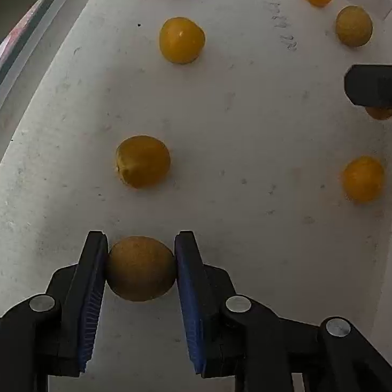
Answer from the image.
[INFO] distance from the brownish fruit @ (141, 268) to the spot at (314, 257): 3 in
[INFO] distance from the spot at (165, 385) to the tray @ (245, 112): 5 in
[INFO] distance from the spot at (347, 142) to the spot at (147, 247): 5 in
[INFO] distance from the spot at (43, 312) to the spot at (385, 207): 7 in
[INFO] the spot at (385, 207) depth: 6 in
